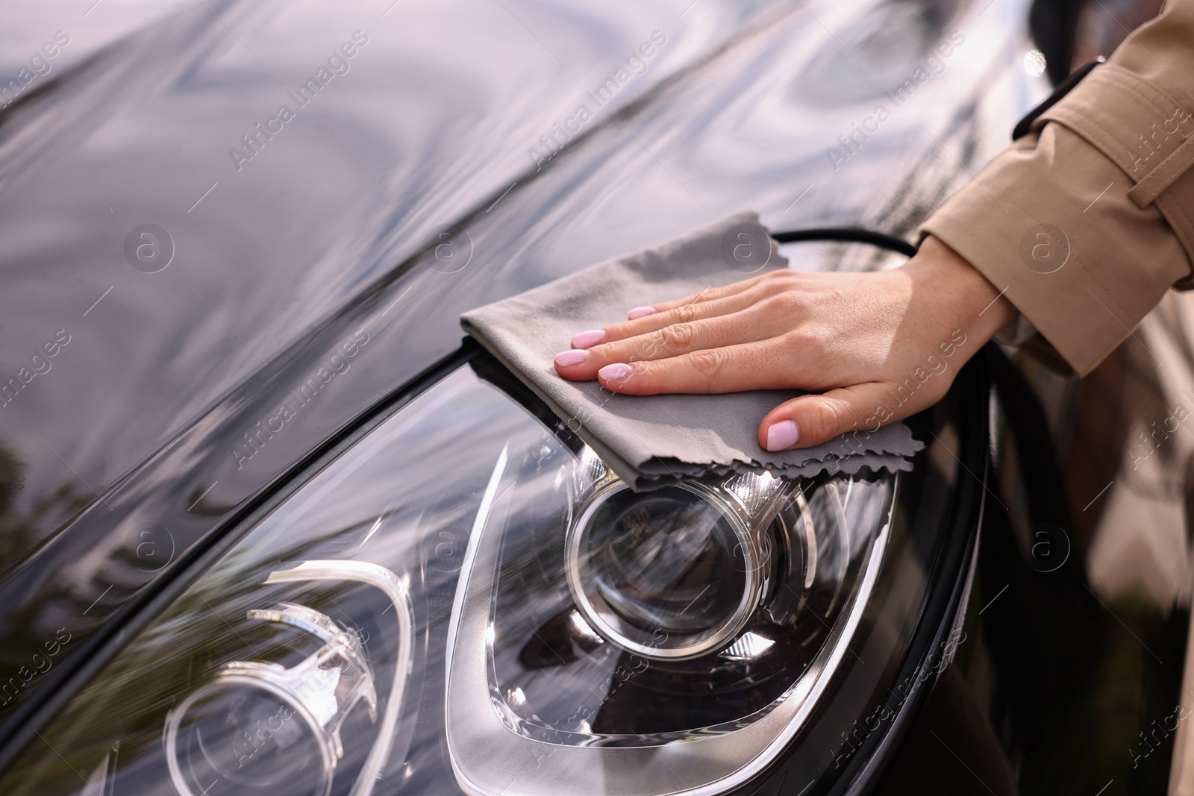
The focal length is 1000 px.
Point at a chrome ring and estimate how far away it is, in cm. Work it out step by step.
Location: (618, 624)
Endpoints: (565, 569), (761, 591)
Size in pixels = sqrt((761 - 565)**2 + (591 - 569)**2) = 197 px
Physical size ~ 7.3 cm
Depth = focal length * physical size / size in pixels = 1000 * 7.3 / 197 = 37.1 cm
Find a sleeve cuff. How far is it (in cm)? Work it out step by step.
Location: (1064, 244)
Endpoints: (983, 169), (1145, 312)
Size in pixels = sqrt((1145 - 983)**2 + (312 - 169)**2) = 216 px
Physical size ~ 10.2 cm
Depth = focal length * physical size / size in pixels = 1000 * 10.2 / 216 = 47.2 cm
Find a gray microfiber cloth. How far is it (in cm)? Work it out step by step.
Location: (662, 420)
Endpoints: (493, 302), (909, 467)
Size in pixels = sqrt((909 - 493)**2 + (467 - 302)**2) = 448 px
Physical size ~ 18.1 cm
Depth = focal length * physical size / size in pixels = 1000 * 18.1 / 448 = 40.4 cm
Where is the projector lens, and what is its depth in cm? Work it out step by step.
Location: (663, 569)
Endpoints: (570, 543), (756, 596)
Size in pixels = sqrt((756 - 570)**2 + (596 - 543)**2) = 193 px
Physical size ~ 7.2 cm
Depth = focal length * physical size / size in pixels = 1000 * 7.2 / 193 = 37.3 cm
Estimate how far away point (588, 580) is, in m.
0.367
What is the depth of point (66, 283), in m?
0.404
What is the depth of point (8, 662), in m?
0.329
